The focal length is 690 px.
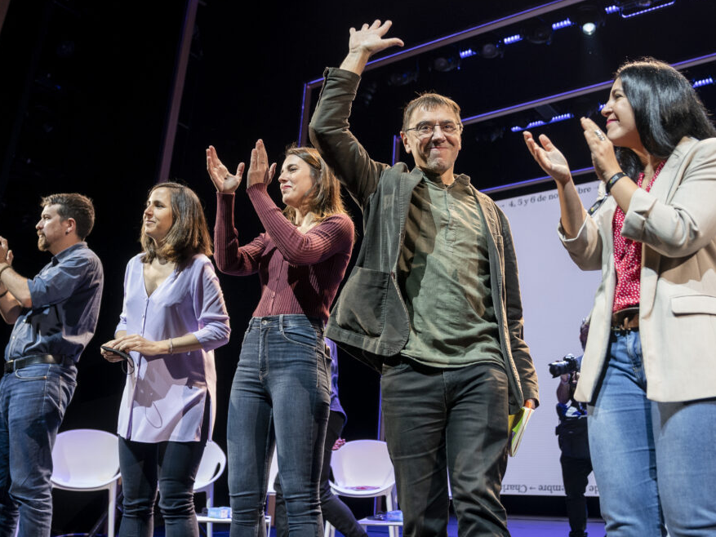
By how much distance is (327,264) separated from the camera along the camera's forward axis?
2.69m

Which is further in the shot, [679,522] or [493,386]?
[493,386]

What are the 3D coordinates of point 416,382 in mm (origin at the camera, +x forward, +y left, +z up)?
(1849, -157, -305)

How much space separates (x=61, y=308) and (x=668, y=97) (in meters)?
2.71

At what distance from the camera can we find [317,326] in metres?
2.56

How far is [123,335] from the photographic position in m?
2.92

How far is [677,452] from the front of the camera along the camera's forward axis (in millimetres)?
1461

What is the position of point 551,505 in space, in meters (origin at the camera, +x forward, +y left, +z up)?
(6.86, -1.92, -2.35)

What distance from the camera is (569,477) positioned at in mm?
5099

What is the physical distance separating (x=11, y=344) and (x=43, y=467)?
59 centimetres

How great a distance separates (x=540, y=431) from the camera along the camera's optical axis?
6.48 meters

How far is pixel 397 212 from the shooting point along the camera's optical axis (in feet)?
6.50

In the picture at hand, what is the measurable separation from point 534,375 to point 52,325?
2243 millimetres

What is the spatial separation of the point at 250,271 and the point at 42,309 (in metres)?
1.09

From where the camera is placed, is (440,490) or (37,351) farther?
(37,351)

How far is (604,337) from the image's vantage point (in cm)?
164

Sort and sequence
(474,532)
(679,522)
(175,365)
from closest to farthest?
(679,522) → (474,532) → (175,365)

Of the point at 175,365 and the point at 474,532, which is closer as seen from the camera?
the point at 474,532

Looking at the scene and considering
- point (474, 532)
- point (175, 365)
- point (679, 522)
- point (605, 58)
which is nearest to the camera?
point (679, 522)

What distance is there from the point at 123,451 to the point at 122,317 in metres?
0.65

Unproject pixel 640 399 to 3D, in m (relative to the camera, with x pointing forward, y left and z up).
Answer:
(1.58, -0.65, -0.30)

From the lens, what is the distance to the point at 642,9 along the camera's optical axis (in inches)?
224

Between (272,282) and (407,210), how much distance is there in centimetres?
86
